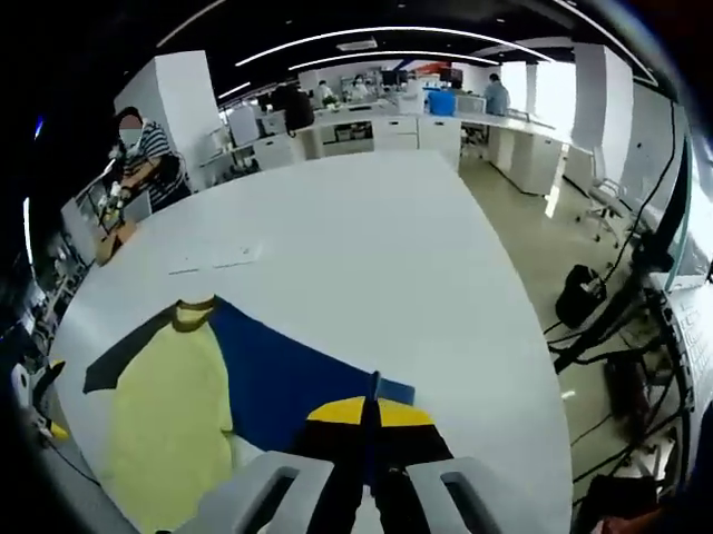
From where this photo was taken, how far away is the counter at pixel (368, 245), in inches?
15.3 inches

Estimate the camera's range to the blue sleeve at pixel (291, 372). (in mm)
240 millimeters

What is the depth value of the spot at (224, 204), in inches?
26.0 inches

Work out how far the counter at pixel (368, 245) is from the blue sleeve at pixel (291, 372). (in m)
0.238 meters

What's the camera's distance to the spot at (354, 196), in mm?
527 millimeters

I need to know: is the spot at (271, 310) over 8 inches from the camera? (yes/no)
Yes

